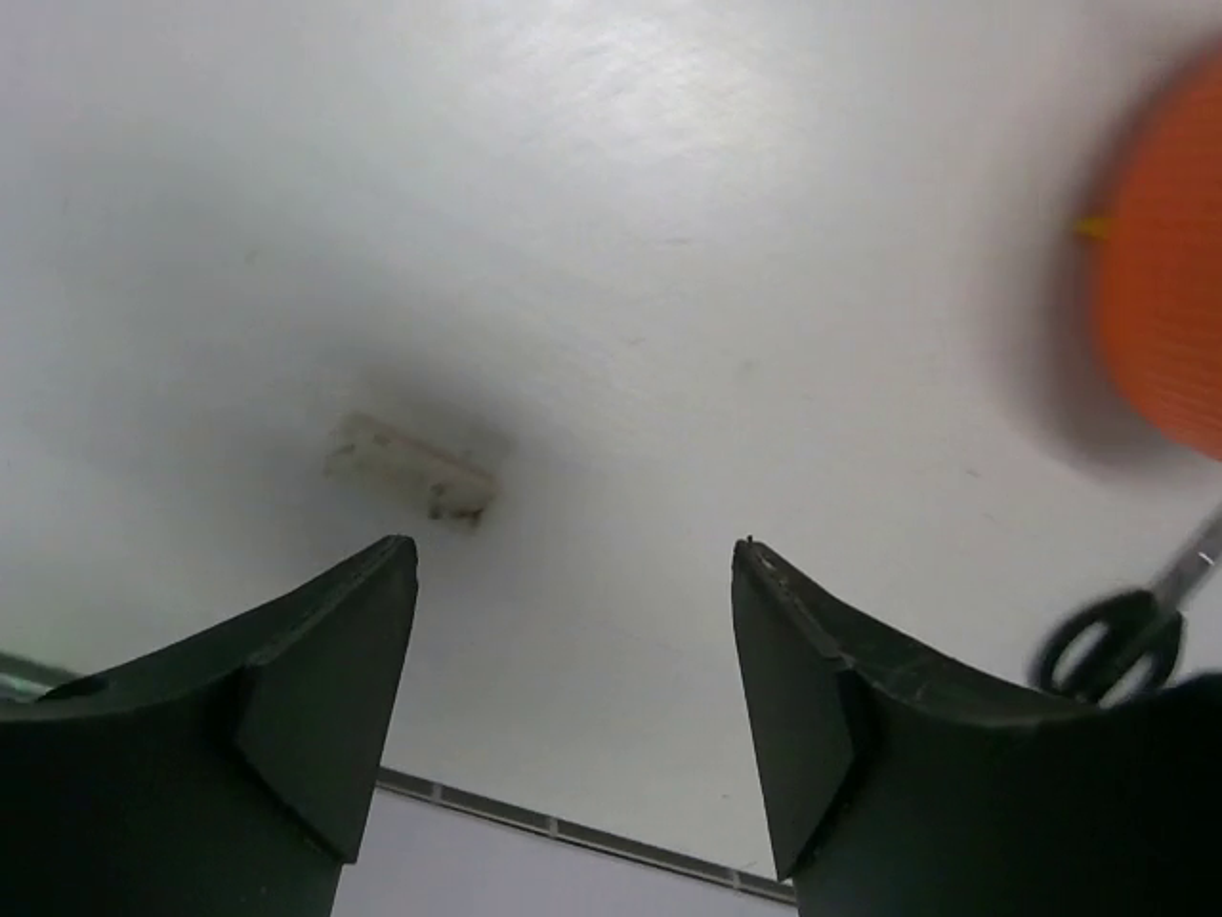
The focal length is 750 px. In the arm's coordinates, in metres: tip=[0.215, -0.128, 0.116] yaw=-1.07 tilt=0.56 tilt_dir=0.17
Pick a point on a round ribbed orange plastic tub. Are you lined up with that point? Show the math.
Round ribbed orange plastic tub: pixel (1156, 272)
Going straight down, the gripper lands at: (520, 408)
Offset right in the image ≈ 0.192 m
Offset up in the image ≈ 0.044 m
Image right, in the arm's axes = (cos(yaw), sin(yaw)) = (cos(-1.07), sin(-1.07)) = (0.480, -0.877)
Image up, in the arm's axes = (-sin(yaw), cos(yaw)) = (0.877, 0.480)
Move = offset right × image right + offset up × image up = 0.192 × (0.480, -0.877) + 0.044 × (0.877, 0.480) = (0.131, -0.147) m
New position = tip + move = (0.215, -0.128) + (0.131, -0.147) = (0.346, -0.275) m
Length of the move = √(0.131² + (-0.147)²) = 0.197 m
Lined up (within 0.02 m)? 0.197 ≥ 0.02, so no
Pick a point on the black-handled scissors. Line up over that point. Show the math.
Black-handled scissors: pixel (1138, 625)
Going straight down, the gripper lands at: (520, 408)
Offset right in the image ≈ 0.257 m
Offset up in the image ≈ -0.105 m
Image right, in the arm's axes = (cos(yaw), sin(yaw)) = (cos(-1.07), sin(-1.07)) = (0.480, -0.877)
Image up, in the arm's axes = (-sin(yaw), cos(yaw)) = (0.877, 0.480)
Move = offset right × image right + offset up × image up = 0.257 × (0.480, -0.877) + (-0.105) × (0.877, 0.480) = (0.031, -0.276) m
New position = tip + move = (0.215, -0.128) + (0.031, -0.276) = (0.246, -0.404) m
Length of the move = √(0.031² + (-0.276)²) = 0.278 m
Lined up to begin with (within 0.02 m)? 0.278 ≥ 0.02, so no
